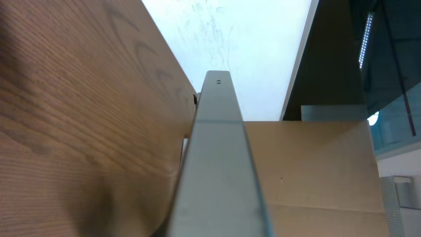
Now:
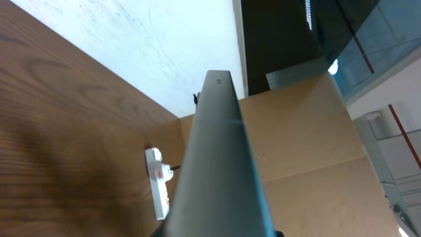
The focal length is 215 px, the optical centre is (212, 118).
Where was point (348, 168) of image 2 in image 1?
[361, 218]
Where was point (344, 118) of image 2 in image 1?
[371, 169]
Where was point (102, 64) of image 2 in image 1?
[175, 57]
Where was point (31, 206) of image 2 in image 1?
[113, 149]
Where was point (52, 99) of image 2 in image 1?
[141, 75]
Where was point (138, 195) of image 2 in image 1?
[170, 173]
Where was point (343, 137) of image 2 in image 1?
[364, 187]
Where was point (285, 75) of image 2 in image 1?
[323, 111]
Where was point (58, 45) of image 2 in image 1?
[155, 35]
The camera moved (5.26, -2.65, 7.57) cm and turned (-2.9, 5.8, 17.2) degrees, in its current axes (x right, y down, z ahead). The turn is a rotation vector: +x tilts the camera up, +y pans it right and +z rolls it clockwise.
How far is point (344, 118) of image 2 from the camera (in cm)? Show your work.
In image 1: (371, 169)
Lens distortion: small
Without the rotation = (371, 169) rotated by (2.9, -5.8, -17.2) degrees = (345, 112)
Shift in y = 112 − 118 = -6 px, too small to triangulate
Depth by eye ≈ 95.2 cm
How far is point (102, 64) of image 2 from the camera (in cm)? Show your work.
In image 1: (175, 57)
Lens distortion: small
Without the rotation = (175, 57) rotated by (2.9, -5.8, -17.2) degrees = (133, 61)
Shift in x = 133 − 102 = 31 px
Pixels from centre = 133 − 212 = -79 px
Depth = (focal length × move right − pixels from centre × move ahead) ÷ shift = (215 × 5.26 − (-79) × 7.57) ÷ 31 = (1130.9 − (-598.03)) ÷ 31 = 1728.93 ÷ 31 = 55.8 cm
